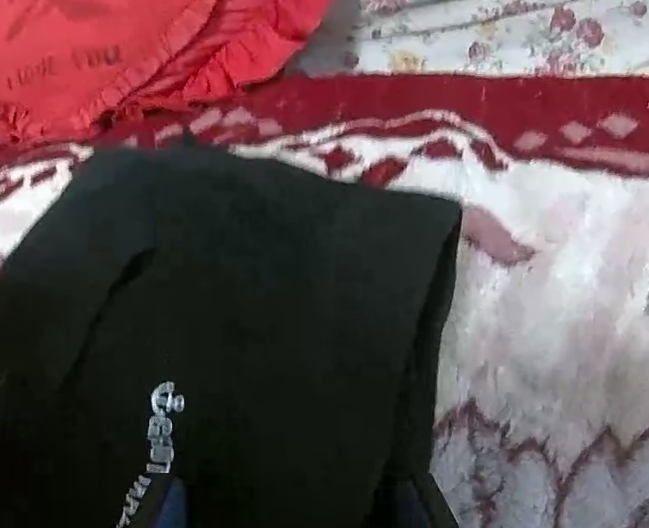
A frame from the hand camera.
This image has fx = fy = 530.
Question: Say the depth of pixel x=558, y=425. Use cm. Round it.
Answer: Somewhere near 16 cm.

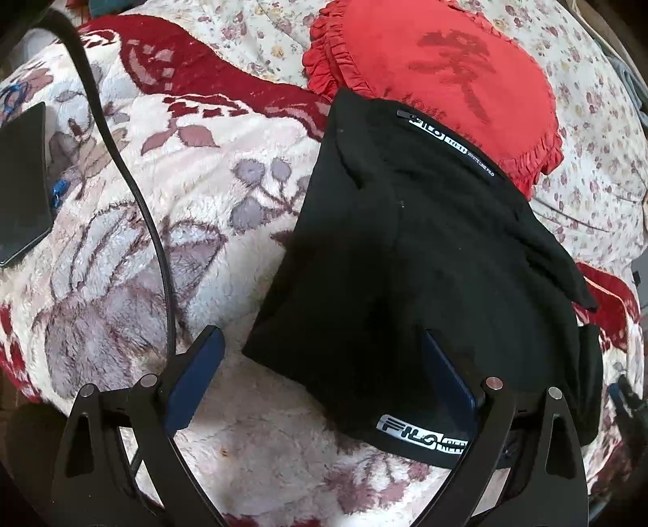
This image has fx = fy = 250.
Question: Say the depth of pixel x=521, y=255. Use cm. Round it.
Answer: Somewhere near 19 cm.

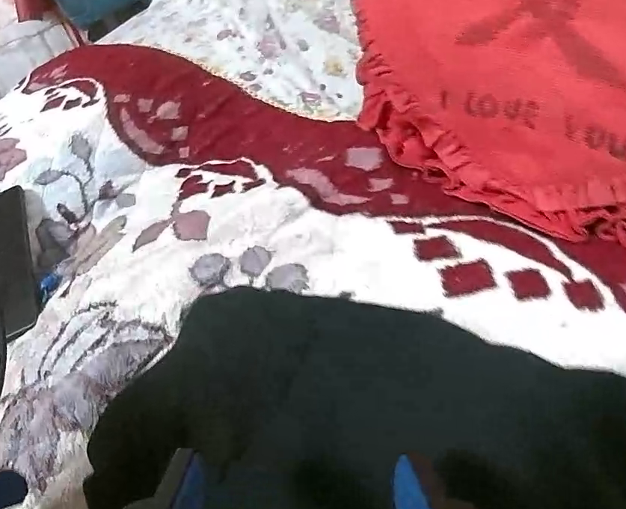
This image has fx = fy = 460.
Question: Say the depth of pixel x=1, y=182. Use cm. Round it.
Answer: Somewhere near 40 cm.

